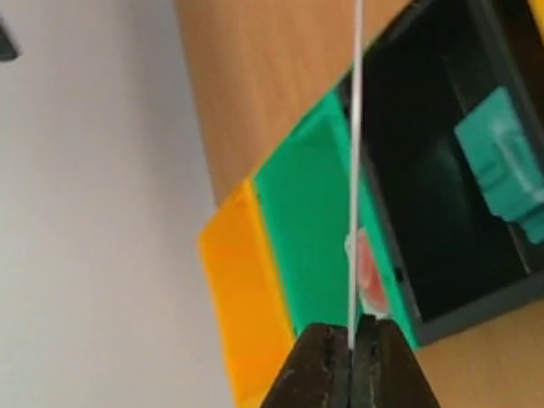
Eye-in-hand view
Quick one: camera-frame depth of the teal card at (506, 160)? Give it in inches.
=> 14 inches
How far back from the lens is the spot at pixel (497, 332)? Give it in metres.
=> 0.40 metres
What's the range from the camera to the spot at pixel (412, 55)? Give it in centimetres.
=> 40 centimetres
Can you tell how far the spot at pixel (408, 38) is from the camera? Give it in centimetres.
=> 38 centimetres
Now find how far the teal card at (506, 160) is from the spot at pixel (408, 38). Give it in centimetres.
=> 9 centimetres
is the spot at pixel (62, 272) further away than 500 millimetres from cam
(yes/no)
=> yes
